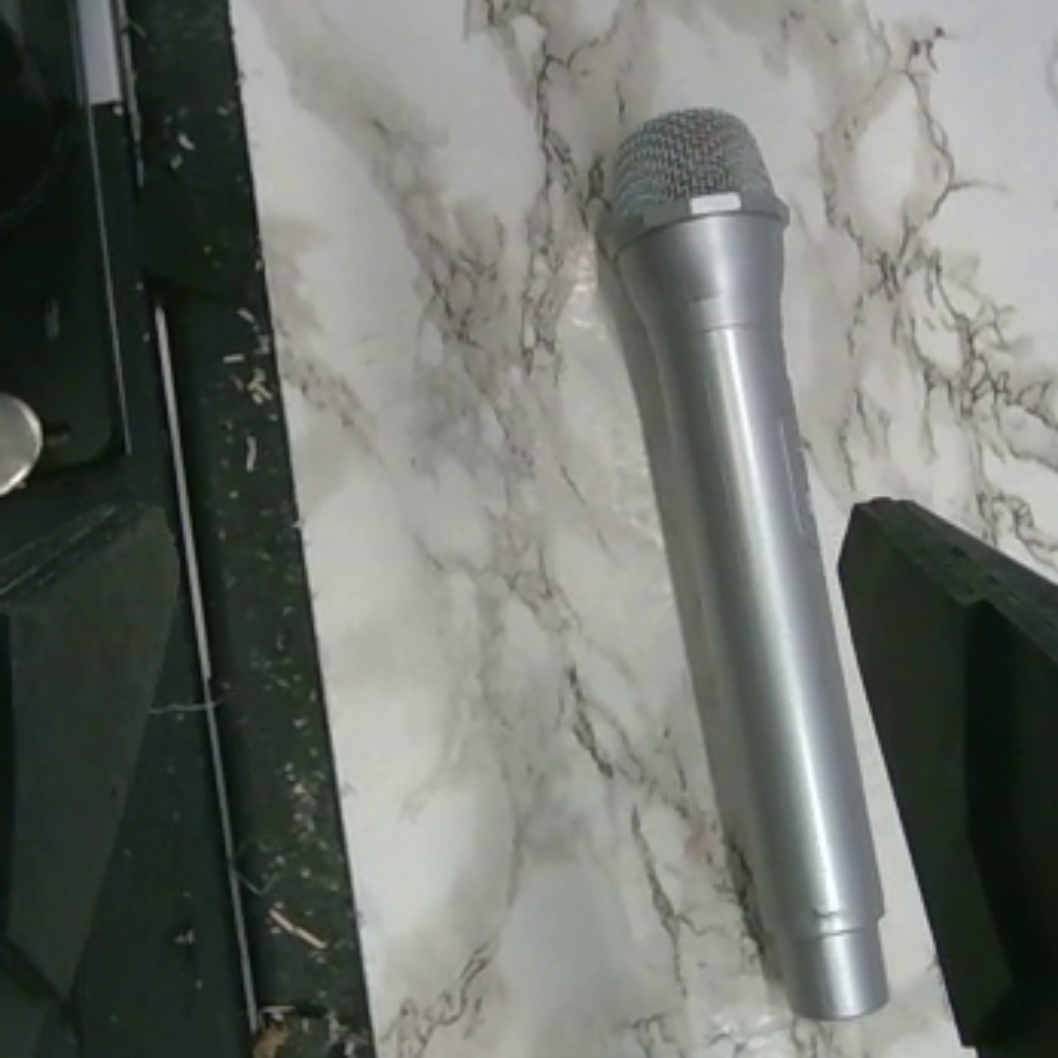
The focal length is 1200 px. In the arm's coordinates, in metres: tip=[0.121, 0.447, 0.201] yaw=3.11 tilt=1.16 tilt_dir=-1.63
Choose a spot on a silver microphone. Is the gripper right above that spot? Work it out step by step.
Silver microphone: at (745, 553)
Going straight down, the gripper lands at: (486, 644)
Offset right in the picture ≈ 0.065 m
Offset up in the picture ≈ 0.020 m
Picture right, in the arm's axes = (cos(yaw), sin(yaw)) = (cos(3.11), sin(3.11)) = (-1.000, 0.032)
Picture up, in the arm's axes = (-sin(yaw), cos(yaw)) = (-0.032, -1.000)
Move = offset right × picture right + offset up × picture up = 0.065 × (-1.000, 0.032) + 0.020 × (-0.032, -1.000) = (-0.066, -0.018) m
New position = tip + move = (0.121, 0.447) + (-0.066, -0.018) = (0.055, 0.429) m
Length of the move = √((-0.066)² + (-0.018)²) = 0.068 m
Lined up (within 0.02 m)? 0.068 ≥ 0.02, so no
